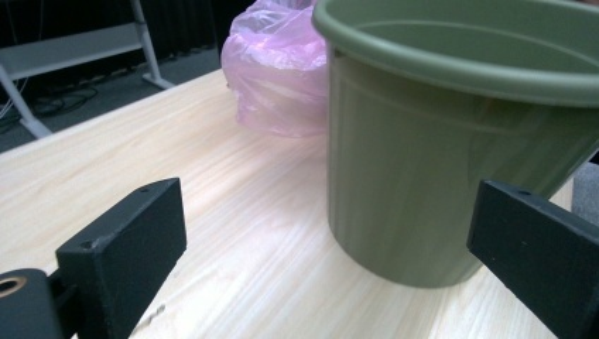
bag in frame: yep
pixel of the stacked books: not in the image
